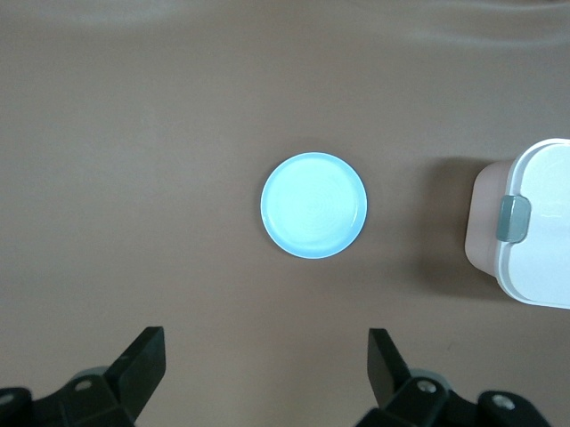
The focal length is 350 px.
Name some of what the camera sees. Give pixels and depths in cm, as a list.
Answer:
- bare light-blue plate (313,205): 61.9 cm
- white box (539,258): 48.4 cm

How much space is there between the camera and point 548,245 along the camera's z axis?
483 millimetres

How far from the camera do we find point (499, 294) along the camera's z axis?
0.647 meters

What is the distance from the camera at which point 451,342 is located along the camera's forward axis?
65.2cm

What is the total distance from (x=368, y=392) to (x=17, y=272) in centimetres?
68.1

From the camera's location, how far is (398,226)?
24.84 inches

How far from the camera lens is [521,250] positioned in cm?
48.2

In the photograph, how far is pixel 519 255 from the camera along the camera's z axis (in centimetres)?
48.3

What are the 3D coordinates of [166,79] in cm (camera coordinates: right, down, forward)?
(-21.0, -23.9, 59.6)

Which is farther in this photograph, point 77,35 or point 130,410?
point 77,35

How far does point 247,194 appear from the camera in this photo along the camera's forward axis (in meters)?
0.617

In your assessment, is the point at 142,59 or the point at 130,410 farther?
the point at 142,59

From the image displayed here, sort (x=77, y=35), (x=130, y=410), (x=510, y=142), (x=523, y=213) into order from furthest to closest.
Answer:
(x=510, y=142), (x=77, y=35), (x=523, y=213), (x=130, y=410)

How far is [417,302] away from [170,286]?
17.98 inches

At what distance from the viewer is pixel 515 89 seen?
618 mm

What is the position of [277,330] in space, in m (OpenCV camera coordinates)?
(-0.019, 0.210, 0.639)

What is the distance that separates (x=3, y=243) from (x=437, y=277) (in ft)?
2.587

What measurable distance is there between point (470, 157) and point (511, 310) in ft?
0.993
